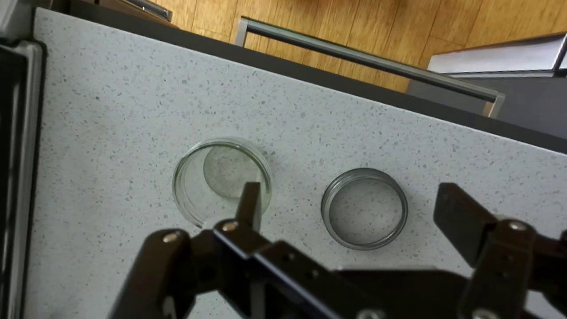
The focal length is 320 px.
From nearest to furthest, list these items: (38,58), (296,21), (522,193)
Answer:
1. (38,58)
2. (522,193)
3. (296,21)

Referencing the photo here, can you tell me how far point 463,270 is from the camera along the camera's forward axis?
364 mm

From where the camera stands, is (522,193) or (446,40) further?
(446,40)

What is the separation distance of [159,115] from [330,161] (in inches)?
7.02

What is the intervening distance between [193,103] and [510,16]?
1.268 metres

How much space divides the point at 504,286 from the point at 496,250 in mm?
18

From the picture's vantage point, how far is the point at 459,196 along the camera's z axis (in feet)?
0.461

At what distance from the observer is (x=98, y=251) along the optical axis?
0.361 m

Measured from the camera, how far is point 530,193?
1.120ft

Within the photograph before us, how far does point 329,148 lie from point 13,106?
299 mm

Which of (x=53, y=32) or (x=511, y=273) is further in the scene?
(x=53, y=32)

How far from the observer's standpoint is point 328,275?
0.274ft

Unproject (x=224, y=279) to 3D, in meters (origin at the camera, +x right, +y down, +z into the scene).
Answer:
(-0.022, 0.042, 0.116)

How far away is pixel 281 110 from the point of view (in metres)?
0.322

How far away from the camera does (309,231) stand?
0.354 meters

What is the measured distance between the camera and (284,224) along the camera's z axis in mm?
352

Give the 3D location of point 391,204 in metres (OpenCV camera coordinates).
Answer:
(0.112, 0.047, 0.346)

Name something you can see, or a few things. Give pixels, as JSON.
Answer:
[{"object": "clear bowl", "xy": [221, 170]}, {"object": "silver ring", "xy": [366, 173]}]
